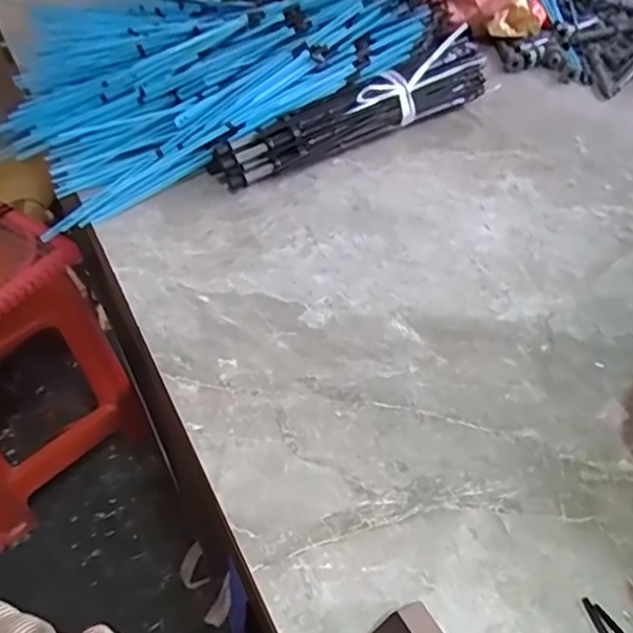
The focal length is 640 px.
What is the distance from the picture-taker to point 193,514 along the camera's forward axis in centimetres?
123.8

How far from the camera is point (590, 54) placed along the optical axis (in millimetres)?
925

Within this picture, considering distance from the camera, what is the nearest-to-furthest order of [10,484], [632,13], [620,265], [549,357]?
1. [549,357]
2. [620,265]
3. [632,13]
4. [10,484]

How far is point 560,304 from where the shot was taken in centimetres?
59.0

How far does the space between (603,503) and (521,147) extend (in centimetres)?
46.7

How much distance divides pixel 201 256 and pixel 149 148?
150 millimetres

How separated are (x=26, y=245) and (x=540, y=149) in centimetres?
79.3

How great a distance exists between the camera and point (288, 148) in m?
0.693

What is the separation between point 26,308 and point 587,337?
800 mm

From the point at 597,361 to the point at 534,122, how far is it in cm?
38.7

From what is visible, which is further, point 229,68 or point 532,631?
point 229,68

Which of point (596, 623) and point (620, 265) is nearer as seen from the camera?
point (596, 623)

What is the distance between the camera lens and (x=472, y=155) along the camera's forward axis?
767 millimetres

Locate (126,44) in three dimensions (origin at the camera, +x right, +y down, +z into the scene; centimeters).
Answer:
(-22.1, -31.0, 76.9)

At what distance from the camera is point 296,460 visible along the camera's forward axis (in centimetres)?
46.0

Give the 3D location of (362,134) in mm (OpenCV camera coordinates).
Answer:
(51, -201, 743)

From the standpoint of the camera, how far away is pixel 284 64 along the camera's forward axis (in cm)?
74.0

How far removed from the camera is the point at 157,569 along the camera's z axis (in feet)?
3.930

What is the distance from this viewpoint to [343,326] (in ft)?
1.824

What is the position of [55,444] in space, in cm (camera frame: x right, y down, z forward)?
(-50.0, 24.7, 119.0)

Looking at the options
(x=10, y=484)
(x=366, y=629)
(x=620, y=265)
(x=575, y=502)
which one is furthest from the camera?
(x=10, y=484)

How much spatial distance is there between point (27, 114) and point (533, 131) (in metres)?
0.586

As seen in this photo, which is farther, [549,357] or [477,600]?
[549,357]
